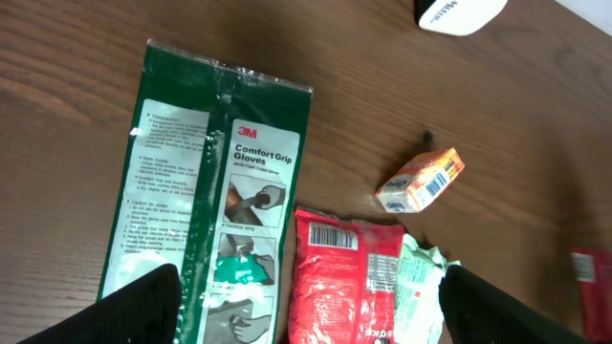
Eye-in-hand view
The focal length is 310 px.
Query: From the camera's view, is it false that the green glove pack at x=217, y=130 is to the right of the gripper?
Result: yes
Query: Drawing a vertical divider line midway between the green glove pack and the red stick packet at x=345, y=273, which side of it is the green glove pack on, left or right?
Result: left
Query: If a printer prints this photo starting from its bottom edge, which of the red stick packet at x=345, y=273 or the green glove pack gets printed first?
Result: the red stick packet
